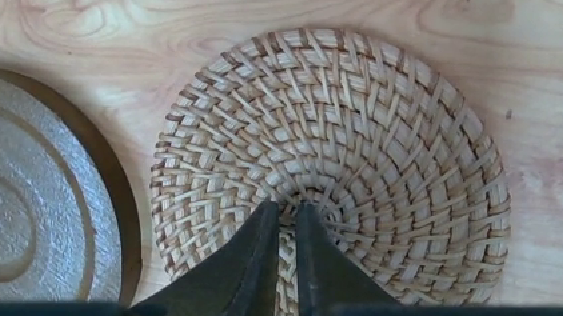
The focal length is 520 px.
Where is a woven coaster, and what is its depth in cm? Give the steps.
Position in the image: (327, 118)
Edge pixels: (157, 244), (483, 130)
Size in pixels = √((483 − 157)² + (244 − 130)²) = 345 px
Actual size ≈ 10.5 cm
Distance = focal length × actual size ÷ size in pixels = 520 × 10.5 ÷ 345 = 15.8 cm
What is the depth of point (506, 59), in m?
0.14
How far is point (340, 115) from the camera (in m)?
0.14
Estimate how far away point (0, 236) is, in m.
0.18
